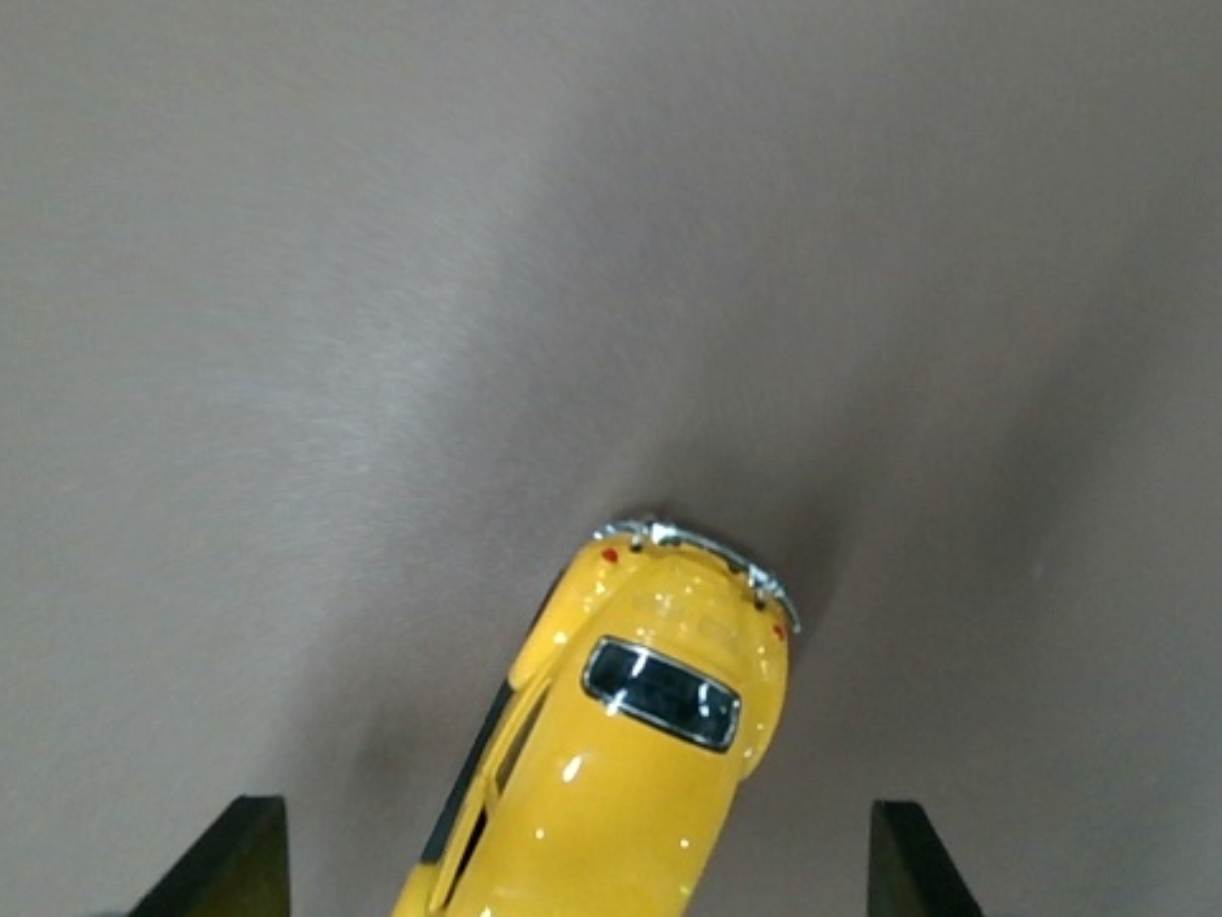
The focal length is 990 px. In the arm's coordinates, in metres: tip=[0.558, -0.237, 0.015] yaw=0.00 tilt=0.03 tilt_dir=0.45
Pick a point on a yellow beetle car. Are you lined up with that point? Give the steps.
Yellow beetle car: pixel (603, 834)
Going straight down, the gripper lands at: (583, 822)
Error right in the image ≈ 0.004 m
Error up in the image ≈ 0.007 m
Image right, in the arm's axes = (cos(yaw), sin(yaw)) = (cos(0.00), sin(0.00)) = (1.000, 0.000)
Image up, in the arm's axes = (-sin(yaw), cos(yaw)) = (0.000, 1.000)
Move = error right * image right + error up * image up = 0.004 * (1.000, 0.000) + 0.007 * (0.000, 1.000) = (0.004, 0.007) m
New position = tip + move = (0.558, -0.237) + (0.004, 0.007) = (0.562, -0.230) m
Length of the move = sqrt(0.004^2 + 0.007^2) = 0.008 m
Lined up (within 0.02 m)? 0.008 < 0.02, so yes
